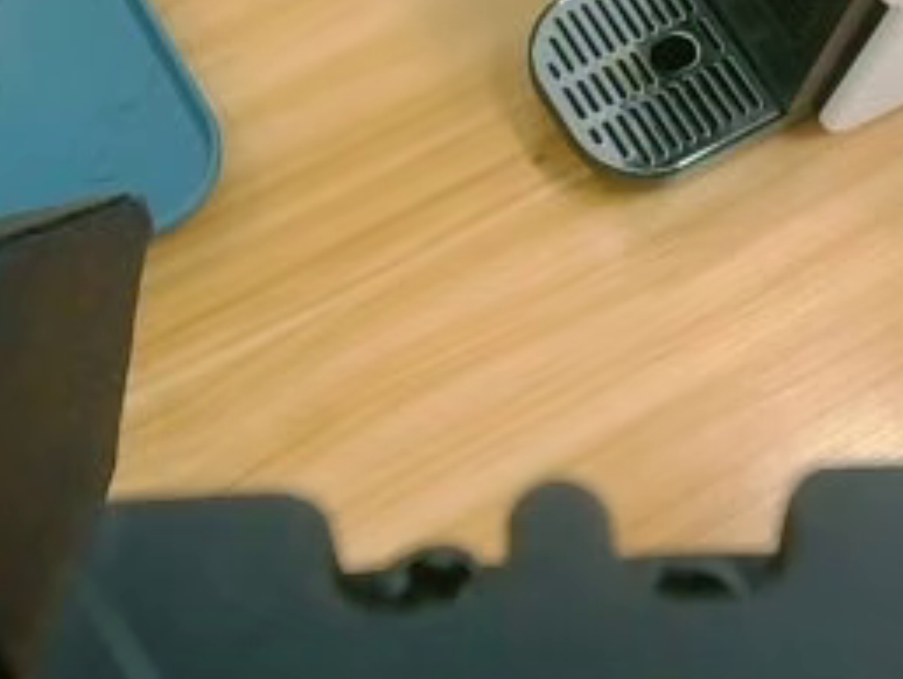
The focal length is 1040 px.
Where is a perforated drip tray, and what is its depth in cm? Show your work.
Position in the image: (645, 82)
Edges: (564, 128), (719, 25)
Apparent size = √((719 − 564)² + (128 − 25)²) = 186 px
True size ≈ 7.3 cm
Depth = focal length × true size / apparent size = 1040 × 7.3 / 186 = 40.8 cm
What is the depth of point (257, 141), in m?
0.40
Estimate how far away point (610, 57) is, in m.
0.39
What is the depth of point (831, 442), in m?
0.38
